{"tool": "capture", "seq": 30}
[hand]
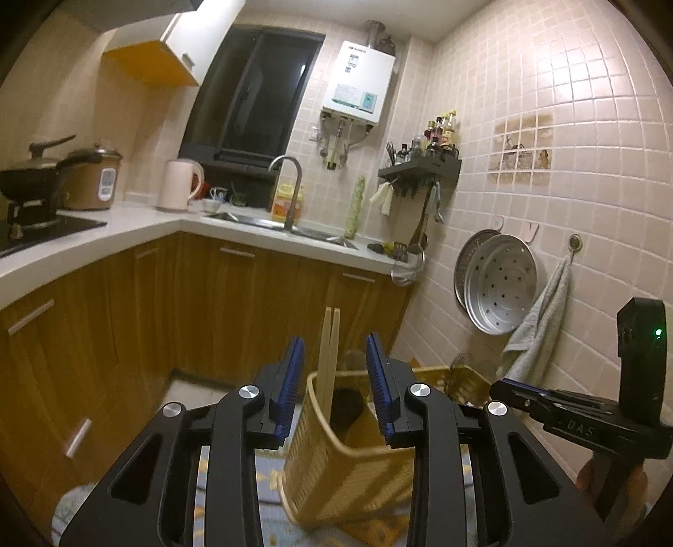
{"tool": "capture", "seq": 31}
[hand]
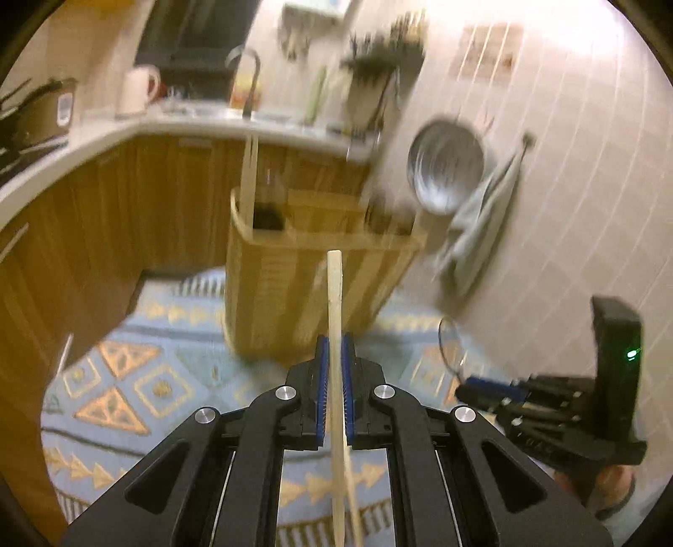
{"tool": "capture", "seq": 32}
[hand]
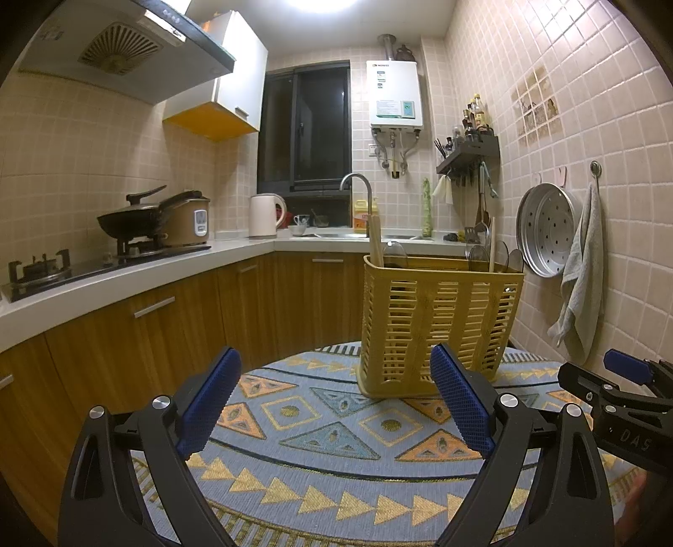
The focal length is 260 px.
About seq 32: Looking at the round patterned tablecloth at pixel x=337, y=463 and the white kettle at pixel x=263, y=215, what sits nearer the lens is the round patterned tablecloth.
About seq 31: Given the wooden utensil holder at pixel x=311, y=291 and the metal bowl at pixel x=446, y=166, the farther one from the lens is the metal bowl.
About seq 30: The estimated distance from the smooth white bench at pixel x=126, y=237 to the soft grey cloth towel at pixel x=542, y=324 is 3.3ft.
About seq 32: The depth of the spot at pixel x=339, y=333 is 4.1ft.
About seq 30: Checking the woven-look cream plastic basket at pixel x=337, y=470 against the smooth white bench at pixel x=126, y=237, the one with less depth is the woven-look cream plastic basket.
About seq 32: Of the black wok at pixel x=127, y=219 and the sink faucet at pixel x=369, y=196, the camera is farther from the sink faucet.
